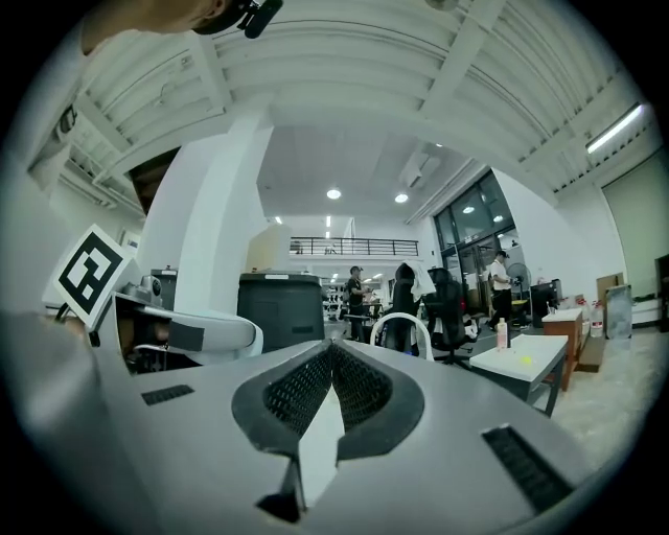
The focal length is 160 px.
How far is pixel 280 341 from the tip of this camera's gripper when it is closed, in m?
0.857

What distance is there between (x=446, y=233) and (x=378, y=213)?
3.007 metres

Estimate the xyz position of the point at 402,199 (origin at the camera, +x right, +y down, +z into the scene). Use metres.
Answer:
(2.757, -2.602, 5.738)

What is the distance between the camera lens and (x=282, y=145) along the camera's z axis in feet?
13.218

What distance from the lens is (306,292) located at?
36.46 inches

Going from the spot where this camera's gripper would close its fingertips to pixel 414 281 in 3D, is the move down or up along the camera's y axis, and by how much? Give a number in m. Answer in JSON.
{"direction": "down", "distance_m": 0.081}

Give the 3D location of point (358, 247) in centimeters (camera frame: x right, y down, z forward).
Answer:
(104.7, -74.3, 669.6)

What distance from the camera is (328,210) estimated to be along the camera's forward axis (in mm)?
6768

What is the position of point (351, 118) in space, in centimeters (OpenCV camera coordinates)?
(15.7, -125.9, 107.4)

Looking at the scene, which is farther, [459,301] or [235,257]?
[459,301]

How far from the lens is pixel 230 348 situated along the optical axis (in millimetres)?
109

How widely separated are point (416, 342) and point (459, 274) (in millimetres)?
5254

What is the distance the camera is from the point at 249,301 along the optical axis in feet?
2.778

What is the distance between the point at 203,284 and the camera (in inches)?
22.05

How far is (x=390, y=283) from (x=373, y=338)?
6532 millimetres

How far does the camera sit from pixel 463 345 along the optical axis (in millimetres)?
1212

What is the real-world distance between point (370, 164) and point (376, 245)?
3.301 meters

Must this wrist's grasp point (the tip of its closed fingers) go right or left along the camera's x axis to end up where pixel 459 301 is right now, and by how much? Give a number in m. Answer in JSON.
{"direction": "right", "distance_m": 1.210}

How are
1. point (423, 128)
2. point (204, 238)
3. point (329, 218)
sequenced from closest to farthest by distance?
point (204, 238) → point (423, 128) → point (329, 218)

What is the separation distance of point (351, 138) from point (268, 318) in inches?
195.31

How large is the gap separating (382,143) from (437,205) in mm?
3285

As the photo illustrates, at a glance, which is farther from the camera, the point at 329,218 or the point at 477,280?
the point at 329,218

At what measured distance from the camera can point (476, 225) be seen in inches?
158.93

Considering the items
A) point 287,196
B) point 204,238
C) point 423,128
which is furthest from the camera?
point 287,196

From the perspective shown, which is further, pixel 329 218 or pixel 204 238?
pixel 329 218

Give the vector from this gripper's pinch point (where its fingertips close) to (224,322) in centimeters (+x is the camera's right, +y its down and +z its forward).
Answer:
(-8.0, -0.7, 0.1)

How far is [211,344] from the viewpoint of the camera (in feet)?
0.317
